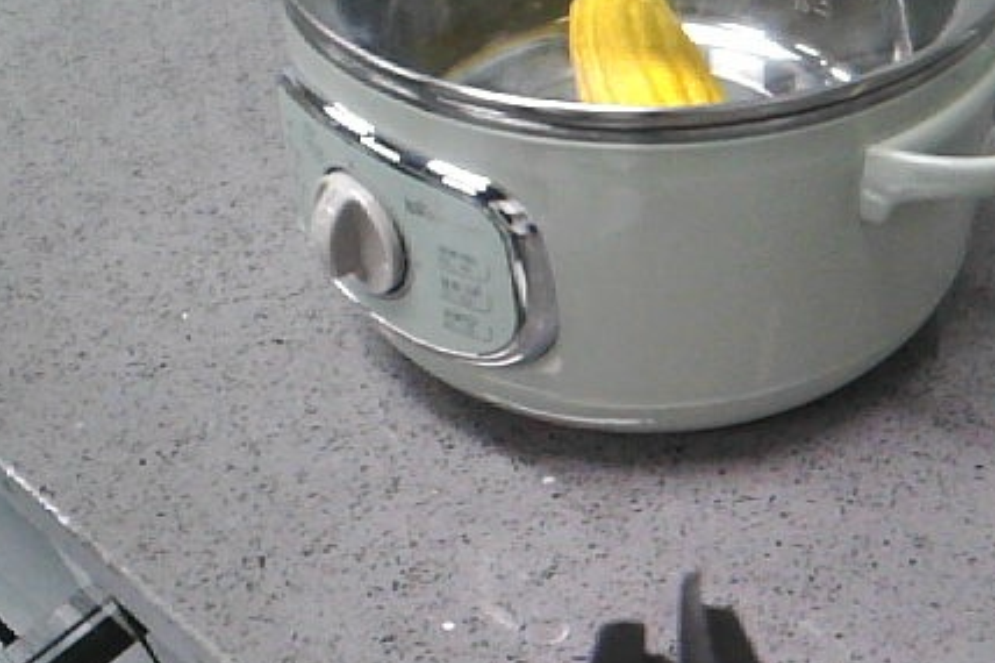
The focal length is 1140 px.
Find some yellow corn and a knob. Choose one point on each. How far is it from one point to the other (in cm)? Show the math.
Yellow corn: at (635, 56), depth ≈ 40.6 cm
Knob: at (356, 233), depth ≈ 34.5 cm
Offset in the image plane ≈ 10.9 cm
Depth offset = 40.6 − 34.5 = 6.1 cm
Straight-line distance = √(offset in the image plane² + depth offset²) = √(10.9² + 6.1²) = 12.5 cm
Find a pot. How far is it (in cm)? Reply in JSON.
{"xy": [593, 266], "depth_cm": 32.2}
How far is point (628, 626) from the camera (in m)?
0.11
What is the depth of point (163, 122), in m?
0.54
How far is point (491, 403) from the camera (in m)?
0.42
